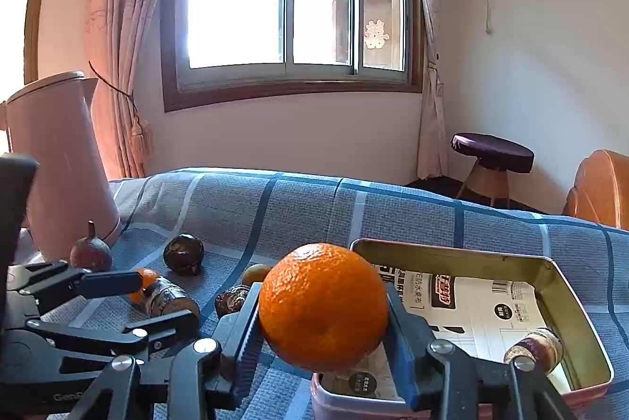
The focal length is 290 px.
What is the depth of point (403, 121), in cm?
201.2
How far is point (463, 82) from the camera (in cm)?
203.8
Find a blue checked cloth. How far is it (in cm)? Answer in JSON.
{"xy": [247, 216], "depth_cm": 31.6}
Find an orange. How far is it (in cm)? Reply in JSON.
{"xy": [323, 304], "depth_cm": 9.0}
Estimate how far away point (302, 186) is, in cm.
32.3
